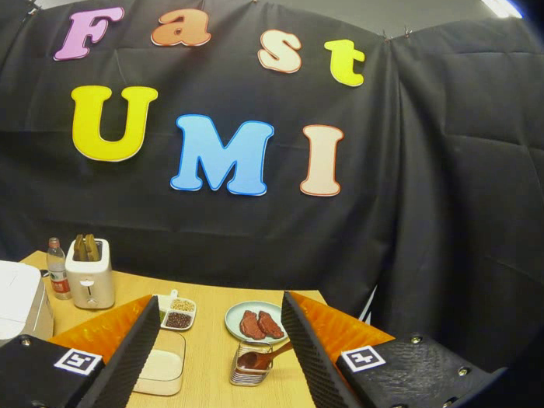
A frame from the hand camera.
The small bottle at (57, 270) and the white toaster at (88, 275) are 11.6 centimeters apart.
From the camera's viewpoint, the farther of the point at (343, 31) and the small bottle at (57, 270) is the point at (343, 31).
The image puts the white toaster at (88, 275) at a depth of 45.8 centimeters.
